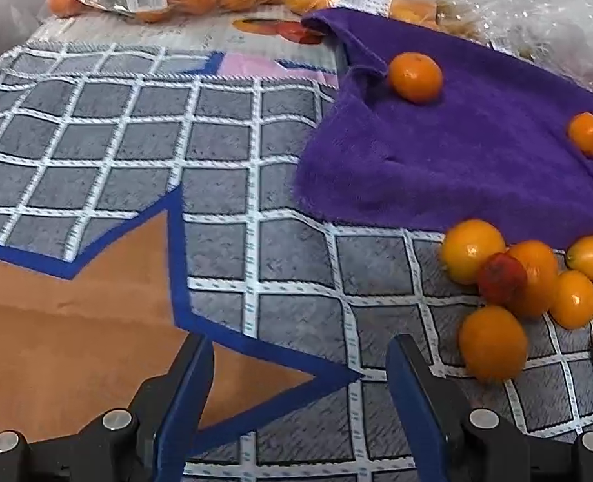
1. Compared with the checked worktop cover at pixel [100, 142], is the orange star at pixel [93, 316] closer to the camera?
yes
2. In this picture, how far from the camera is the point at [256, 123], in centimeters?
Somewhere near 23.7 centimeters.
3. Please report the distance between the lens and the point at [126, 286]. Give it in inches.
Its depth is about 6.3 inches.
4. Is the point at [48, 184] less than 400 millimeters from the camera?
yes
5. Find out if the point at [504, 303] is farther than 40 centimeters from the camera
no
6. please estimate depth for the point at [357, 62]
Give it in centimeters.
Looks like 25.4 centimeters.
